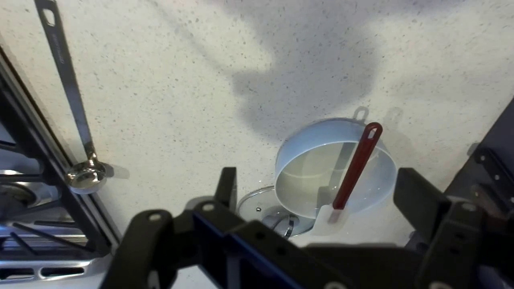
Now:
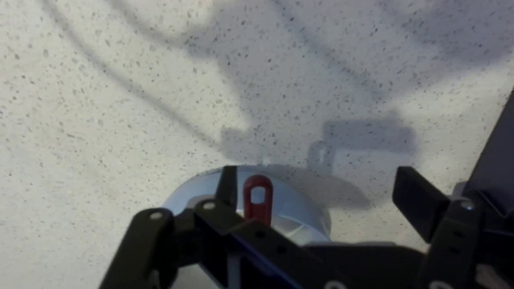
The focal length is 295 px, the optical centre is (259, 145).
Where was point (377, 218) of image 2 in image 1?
[416, 162]
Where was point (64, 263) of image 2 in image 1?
[205, 172]
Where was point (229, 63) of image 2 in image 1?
[360, 55]
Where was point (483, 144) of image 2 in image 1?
[496, 118]
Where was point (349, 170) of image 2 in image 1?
[408, 127]
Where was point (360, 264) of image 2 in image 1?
on the gripper
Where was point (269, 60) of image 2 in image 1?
[383, 56]
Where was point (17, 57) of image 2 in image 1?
[244, 42]
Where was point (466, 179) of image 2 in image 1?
[480, 140]
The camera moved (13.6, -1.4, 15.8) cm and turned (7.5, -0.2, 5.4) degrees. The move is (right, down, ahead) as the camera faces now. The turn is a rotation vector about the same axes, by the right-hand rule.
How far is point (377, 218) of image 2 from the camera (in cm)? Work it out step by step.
Match in image 1: (416, 162)
Lens distortion: small
Without the rotation = (416, 162) rotated by (-7.5, 0.2, -5.4) degrees = (422, 186)
Parallax in x = 422 - 377 = 45 px
Pixels from centre = 422 - 259 = 163 px
Depth = (focal length * move right - pixels from centre * move ahead) / parallax = (295 * 13.6 - 163 * 15.8) / 45 = (4012 - 2575.4) / 45 = 1436.6 / 45 = 31.9 cm
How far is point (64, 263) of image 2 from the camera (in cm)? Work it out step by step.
Match in image 1: (205, 172)
Lens distortion: small
Without the rotation = (205, 172) rotated by (-7.5, 0.2, -5.4) degrees = (210, 217)
Parallax in x = 210 - 64 = 146 px
Pixels from centre = 210 - 259 = -49 px
Depth = (focal length * move right - pixels from centre * move ahead) / parallax = (295 * 13.6 - (-49) * 15.8) / 146 = (4012 - (-774.2)) / 146 = 4786.2 / 146 = 32.8 cm
